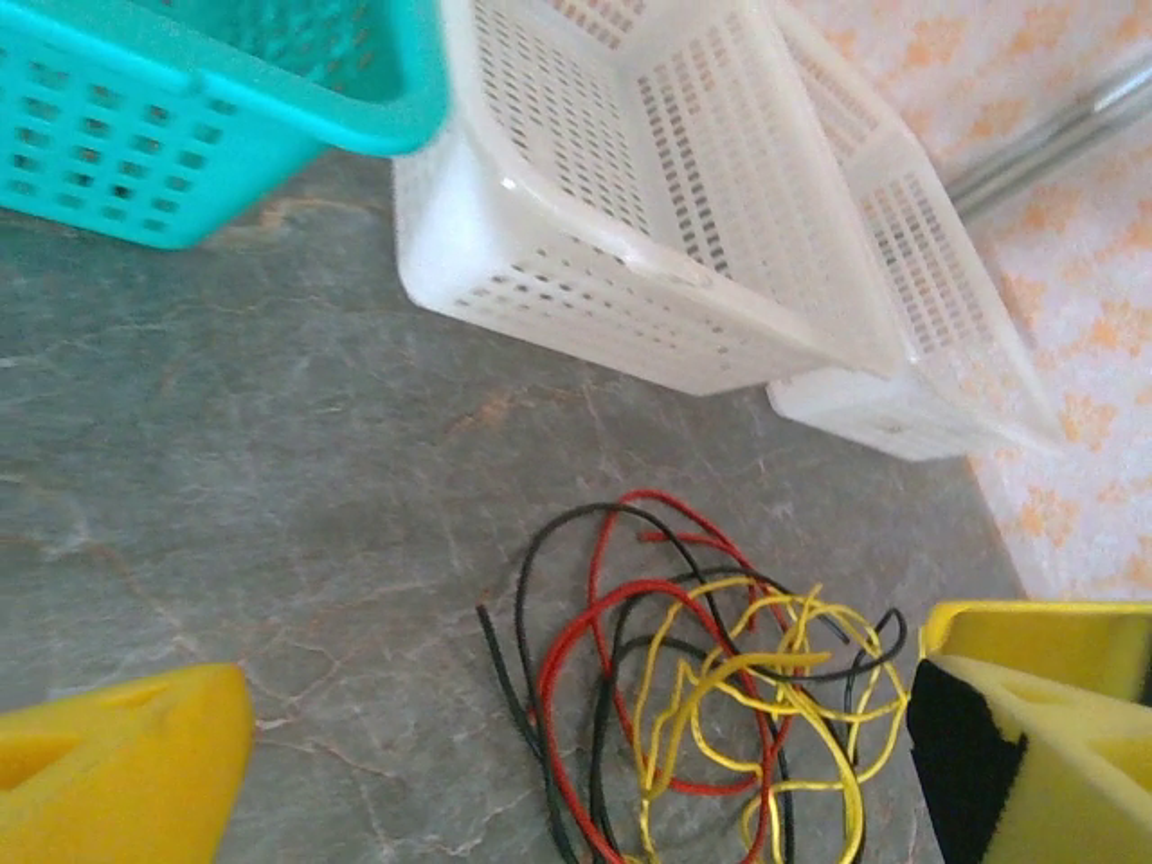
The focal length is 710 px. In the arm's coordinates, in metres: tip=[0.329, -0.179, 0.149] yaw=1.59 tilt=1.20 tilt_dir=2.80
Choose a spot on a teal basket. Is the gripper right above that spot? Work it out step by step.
Teal basket: pixel (153, 116)
Where the gripper would land: (219, 802)
Error right in the picture ≈ -0.078 m
Error up in the picture ≈ 0.131 m
Picture right, in the arm's axes = (cos(yaw), sin(yaw)) = (cos(1.59), sin(1.59)) = (-0.019, 1.000)
Picture up, in the arm's axes = (-sin(yaw), cos(yaw)) = (-1.000, -0.019)
Move = error right · picture right + error up · picture up = -0.078 · (-0.019, 1.000) + 0.131 · (-1.000, -0.019) = (-0.130, -0.080) m
Target = tip + move = (0.329, -0.179) + (-0.130, -0.080) = (0.199, -0.259) m
Distance to move = √((-0.130)² + (-0.080)²) = 0.153 m
Lined up (within 0.02 m)? 0.153 ≥ 0.02, so no
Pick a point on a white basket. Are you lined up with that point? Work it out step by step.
White basket: pixel (630, 202)
Where the gripper would land: (219, 802)
Error right in the picture ≈ 0.150 m
Error up in the picture ≈ 0.349 m
Picture right, in the arm's axes = (cos(yaw), sin(yaw)) = (cos(1.59), sin(1.59)) = (-0.019, 1.000)
Picture up, in the arm's axes = (-sin(yaw), cos(yaw)) = (-1.000, -0.019)
Move = error right · picture right + error up · picture up = 0.150 · (-0.019, 1.000) + 0.349 · (-1.000, -0.019) = (-0.352, 0.143) m
Target = tip + move = (0.329, -0.179) + (-0.352, 0.143) = (-0.023, -0.036) m
Distance to move = √((-0.352)² + 0.143²) = 0.380 m
Lined up (within 0.02 m)? 0.380 ≥ 0.02, so no
